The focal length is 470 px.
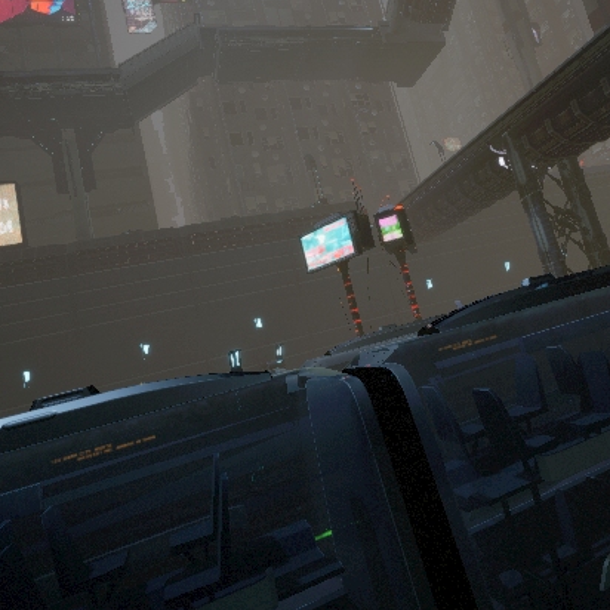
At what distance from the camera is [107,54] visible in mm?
40503

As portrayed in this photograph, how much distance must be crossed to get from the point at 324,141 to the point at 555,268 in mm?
28365

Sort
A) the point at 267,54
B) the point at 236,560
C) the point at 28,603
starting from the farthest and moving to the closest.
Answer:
1. the point at 267,54
2. the point at 236,560
3. the point at 28,603

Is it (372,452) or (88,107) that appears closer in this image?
(372,452)

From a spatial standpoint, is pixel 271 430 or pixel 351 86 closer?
pixel 271 430

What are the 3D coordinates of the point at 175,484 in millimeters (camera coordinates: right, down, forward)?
(-2539, 3550, 10379)

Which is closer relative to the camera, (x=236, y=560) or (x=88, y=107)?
(x=236, y=560)

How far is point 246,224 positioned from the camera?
97.2 feet

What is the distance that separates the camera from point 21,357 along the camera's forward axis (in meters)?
25.8

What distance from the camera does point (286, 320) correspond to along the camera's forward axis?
29.0m

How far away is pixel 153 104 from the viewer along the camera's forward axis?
110 feet

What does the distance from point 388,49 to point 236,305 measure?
2371 centimetres

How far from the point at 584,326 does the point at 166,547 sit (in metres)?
6.61

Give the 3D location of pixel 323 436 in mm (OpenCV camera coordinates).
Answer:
(244, 1486, 5705)

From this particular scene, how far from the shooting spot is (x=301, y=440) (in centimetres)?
1156

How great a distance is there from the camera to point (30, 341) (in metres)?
25.8

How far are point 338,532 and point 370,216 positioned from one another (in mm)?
39522

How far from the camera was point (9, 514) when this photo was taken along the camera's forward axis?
5.41 m

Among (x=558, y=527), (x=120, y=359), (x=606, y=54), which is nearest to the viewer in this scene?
(x=558, y=527)

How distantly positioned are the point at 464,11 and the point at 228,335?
73.6m

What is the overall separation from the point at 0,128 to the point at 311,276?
21191 mm

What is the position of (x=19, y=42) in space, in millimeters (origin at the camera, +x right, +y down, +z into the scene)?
(-21570, -20174, 36577)

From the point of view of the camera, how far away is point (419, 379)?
12084 mm
